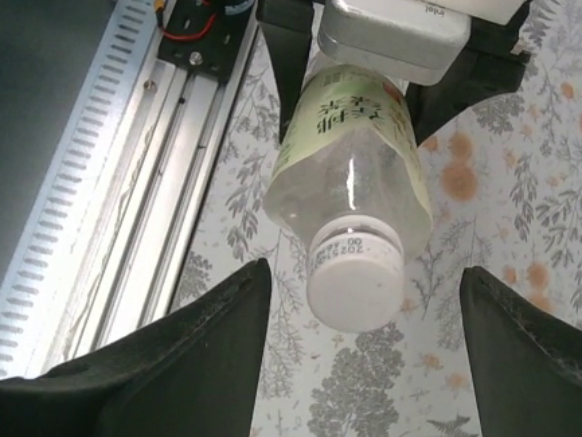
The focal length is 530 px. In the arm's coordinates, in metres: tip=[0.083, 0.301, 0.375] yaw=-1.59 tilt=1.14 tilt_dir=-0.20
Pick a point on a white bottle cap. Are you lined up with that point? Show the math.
White bottle cap: at (358, 281)
Spot straight below the gripper: (360, 278)
Gap right in the image ≈ 0.000 m
Gap up in the image ≈ -0.001 m
Image right, in the arm's axes = (cos(yaw), sin(yaw)) = (cos(-1.59), sin(-1.59)) = (-0.019, -1.000)
Image up, in the arm's axes = (-sin(yaw), cos(yaw)) = (1.000, -0.019)
Move = gap right * image right + gap up * image up = 0.000 * (-0.019, -1.000) + (-0.001) * (1.000, -0.019) = (-0.001, 0.000) m
New position = tip + move = (0.083, 0.301) + (-0.001, 0.000) = (0.082, 0.301) m
Length of the move = sqrt((-0.001)^2 + 0.000^2) = 0.001 m
Lined up (within 0.02 m)? 0.001 < 0.02, so yes
